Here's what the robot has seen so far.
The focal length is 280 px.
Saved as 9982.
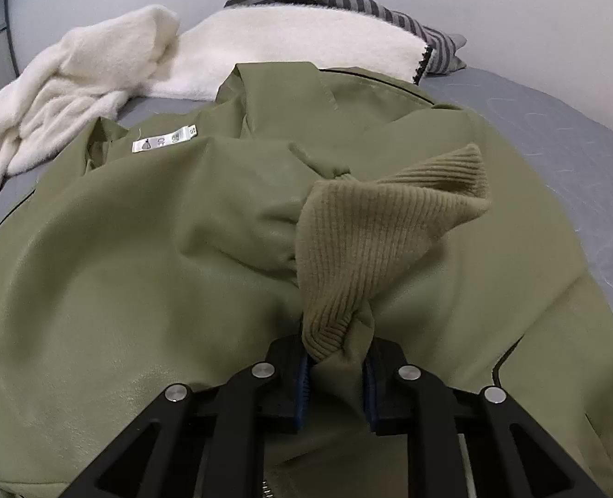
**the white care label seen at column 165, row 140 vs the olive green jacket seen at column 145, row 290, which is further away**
The white care label

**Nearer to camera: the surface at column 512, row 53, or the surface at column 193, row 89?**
The surface at column 193, row 89

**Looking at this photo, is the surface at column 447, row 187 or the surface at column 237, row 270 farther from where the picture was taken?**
The surface at column 237, row 270

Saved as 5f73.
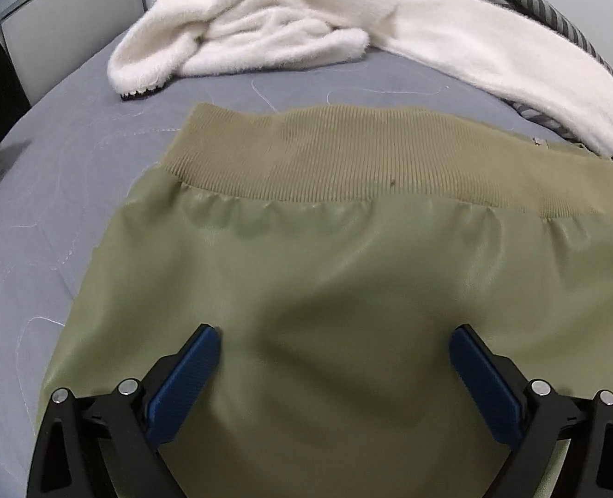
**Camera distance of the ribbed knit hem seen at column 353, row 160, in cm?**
13.4 cm

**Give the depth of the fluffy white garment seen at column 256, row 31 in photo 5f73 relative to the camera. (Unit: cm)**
21.9 cm

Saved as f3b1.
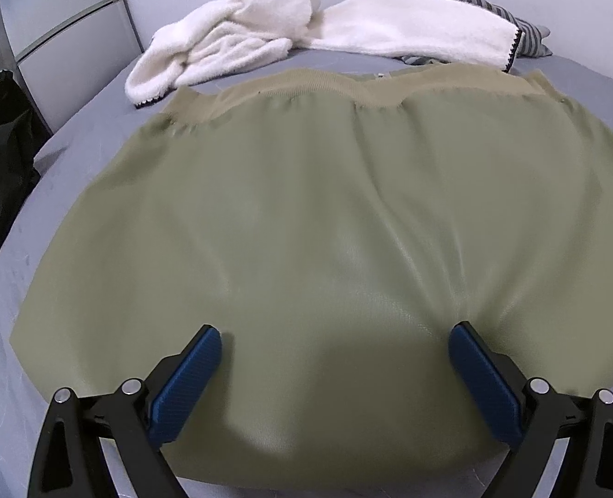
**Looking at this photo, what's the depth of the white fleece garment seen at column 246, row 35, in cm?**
35.6 cm

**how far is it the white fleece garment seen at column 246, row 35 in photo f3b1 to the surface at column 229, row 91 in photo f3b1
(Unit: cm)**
18.6 cm

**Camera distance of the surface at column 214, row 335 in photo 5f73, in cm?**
10.2 cm

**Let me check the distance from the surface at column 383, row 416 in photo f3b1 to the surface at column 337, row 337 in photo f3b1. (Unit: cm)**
3.9 cm

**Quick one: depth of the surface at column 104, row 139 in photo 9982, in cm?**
20.4 cm

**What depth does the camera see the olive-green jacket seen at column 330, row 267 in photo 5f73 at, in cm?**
11.0 cm

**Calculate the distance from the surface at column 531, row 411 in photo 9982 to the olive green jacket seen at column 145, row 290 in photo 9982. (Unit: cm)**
20.8 cm

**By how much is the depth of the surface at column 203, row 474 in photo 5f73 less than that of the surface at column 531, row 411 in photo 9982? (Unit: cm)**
2.4 cm

